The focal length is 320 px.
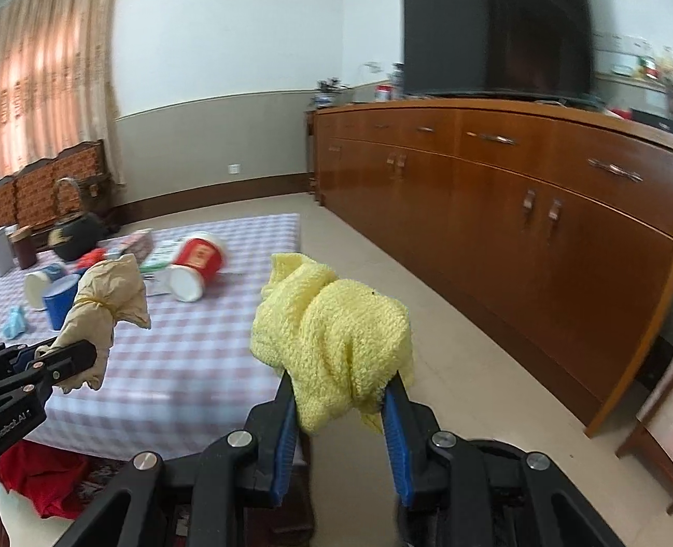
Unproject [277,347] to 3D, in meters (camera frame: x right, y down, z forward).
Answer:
(-0.021, 0.026, 0.109)

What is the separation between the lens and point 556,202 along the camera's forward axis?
2.131 feet

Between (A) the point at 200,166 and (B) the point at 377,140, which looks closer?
(B) the point at 377,140

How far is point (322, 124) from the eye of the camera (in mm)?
2103

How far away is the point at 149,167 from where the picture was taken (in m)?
2.315

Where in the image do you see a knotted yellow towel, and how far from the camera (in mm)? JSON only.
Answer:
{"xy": [336, 341], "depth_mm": 104}

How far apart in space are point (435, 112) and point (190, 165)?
2.185 m

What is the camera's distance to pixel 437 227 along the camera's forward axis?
3.798 feet

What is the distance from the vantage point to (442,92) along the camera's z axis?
1.290 metres

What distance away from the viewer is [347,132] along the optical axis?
5.765 feet

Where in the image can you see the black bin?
(417, 537)

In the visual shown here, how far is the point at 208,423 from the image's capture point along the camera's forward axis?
0.734ft

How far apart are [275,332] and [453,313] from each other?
3.666 ft

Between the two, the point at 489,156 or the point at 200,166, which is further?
the point at 200,166

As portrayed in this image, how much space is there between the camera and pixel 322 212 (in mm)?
2315

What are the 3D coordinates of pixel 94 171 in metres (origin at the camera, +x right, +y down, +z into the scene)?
(-1.983, -0.880, 1.966)

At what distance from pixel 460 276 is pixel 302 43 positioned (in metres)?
2.497

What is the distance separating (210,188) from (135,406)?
8.831 feet

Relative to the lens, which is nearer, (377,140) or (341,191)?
(377,140)
